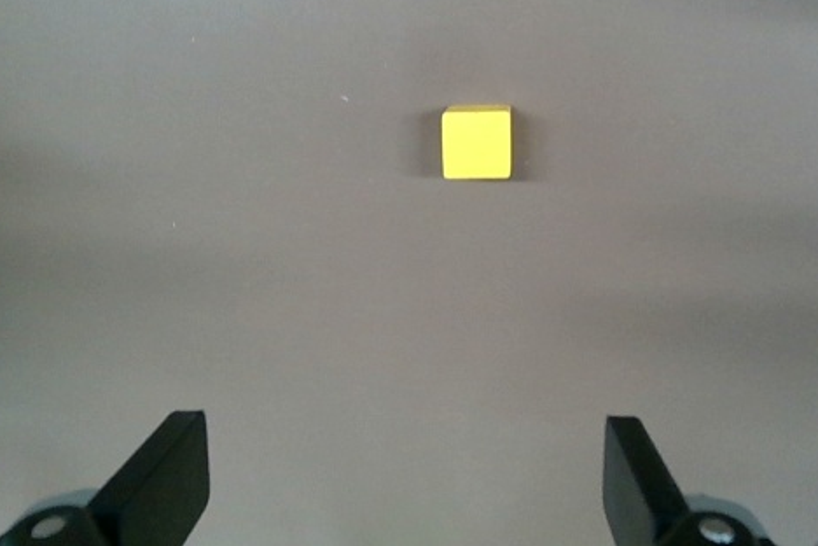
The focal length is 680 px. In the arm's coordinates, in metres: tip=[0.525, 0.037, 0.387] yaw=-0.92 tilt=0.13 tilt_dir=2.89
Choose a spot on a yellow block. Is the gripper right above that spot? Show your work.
Yellow block: pixel (476, 140)
Going straight down, the gripper lands at: (484, 178)
Gap right in the picture ≈ -0.006 m
Gap up in the picture ≈ 0.027 m
Picture right, in the arm's axes = (cos(yaw), sin(yaw)) = (cos(-0.92), sin(-0.92)) = (0.606, -0.796)
Picture up, in the arm's axes = (-sin(yaw), cos(yaw)) = (0.796, 0.606)
Move = gap right × picture right + gap up × picture up = -0.006 × (0.606, -0.796) + 0.027 × (0.796, 0.606) = (0.018, 0.021) m
Target = tip + move = (0.525, 0.037) + (0.018, 0.021) = (0.543, 0.058) m
Length of the move = √(0.018² + 0.021²) = 0.028 m
Lined up (within 0.02 m)? 0.028 ≥ 0.02, so no
